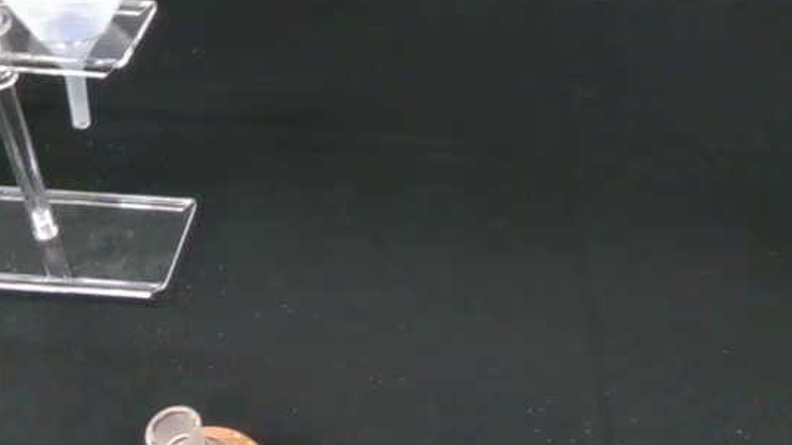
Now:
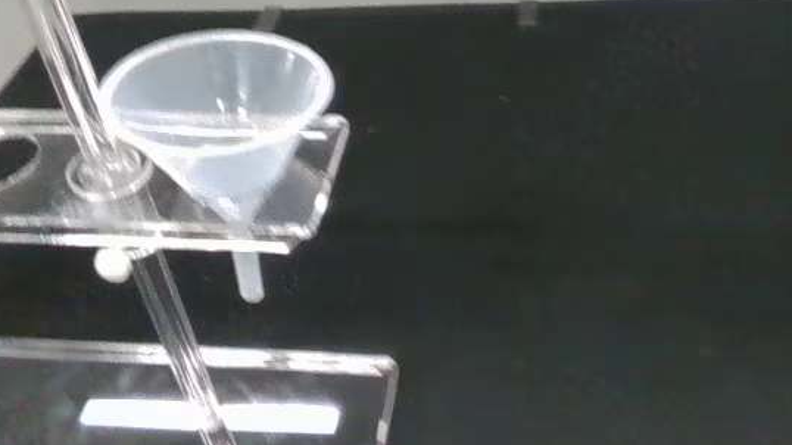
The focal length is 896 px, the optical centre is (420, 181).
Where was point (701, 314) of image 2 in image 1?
[419, 181]
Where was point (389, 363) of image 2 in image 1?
[191, 202]
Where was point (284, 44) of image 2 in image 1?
out of view
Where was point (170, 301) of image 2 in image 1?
[19, 130]
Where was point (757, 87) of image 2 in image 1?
[495, 37]
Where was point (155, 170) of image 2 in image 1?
[13, 23]
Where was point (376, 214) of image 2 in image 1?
[191, 107]
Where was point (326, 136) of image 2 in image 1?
[139, 13]
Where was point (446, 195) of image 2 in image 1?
[249, 97]
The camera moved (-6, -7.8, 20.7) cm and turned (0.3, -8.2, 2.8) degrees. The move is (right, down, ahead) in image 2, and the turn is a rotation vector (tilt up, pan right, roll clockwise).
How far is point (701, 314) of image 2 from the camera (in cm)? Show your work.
Same point in image 1: (419, 181)
Lens distortion: small
With the camera's turn undone = (419, 181) rotated by (-0.3, 8.2, -2.8) degrees = (548, 183)
Parallax in x = 548 - 701 = -153 px
Pixels from centre = 548 - 420 = 128 px
Depth = (focal length * move right - pixels from centre * move ahead) / parallax = (896 * (-6) - 128 * 20.7) / (-153) = (-5376 - 2649.6) / (-153) = -8025.6 / (-153) = 52.5 cm
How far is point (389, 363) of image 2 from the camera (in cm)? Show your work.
Same point in image 1: (191, 202)
Lens distortion: small
With the camera's turn undone = (191, 202) rotated by (-0.3, 8.2, -2.8) degrees = (325, 214)
Parallax in y = 214 - 363 = -149 px
Pixels from centre = 214 - 181 = 33 px
Depth = (focal length * move down - pixels from centre * move ahead) / parallax = (896 * (-7.8) - 33 * 20.7) / (-149) = (-6988.8 - 683.1) / (-149) = -7671.9 / (-149) = 51.5 cm
